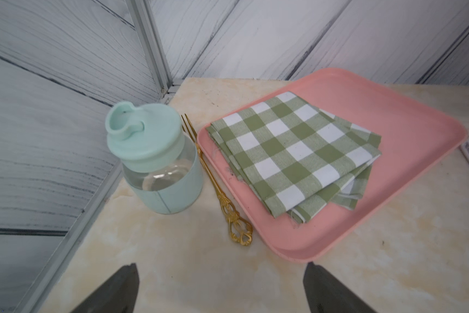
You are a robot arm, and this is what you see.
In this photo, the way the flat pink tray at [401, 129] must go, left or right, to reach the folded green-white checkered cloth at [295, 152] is left.
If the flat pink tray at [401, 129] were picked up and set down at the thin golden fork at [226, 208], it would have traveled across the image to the left.
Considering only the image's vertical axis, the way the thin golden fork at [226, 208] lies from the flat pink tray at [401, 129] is down.
